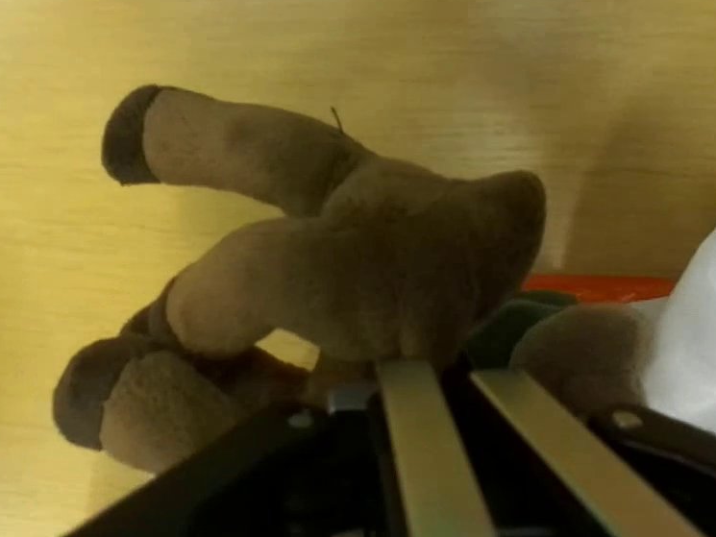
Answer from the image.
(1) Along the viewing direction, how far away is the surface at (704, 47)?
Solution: 289 mm.
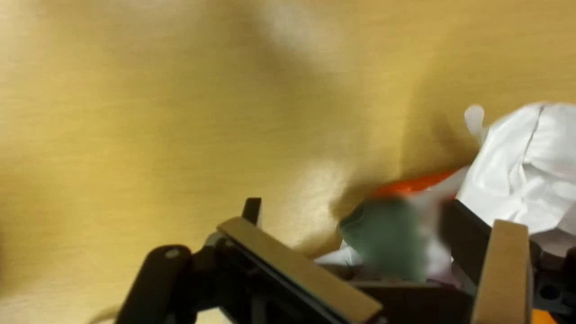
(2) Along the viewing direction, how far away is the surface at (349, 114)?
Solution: 314 mm.
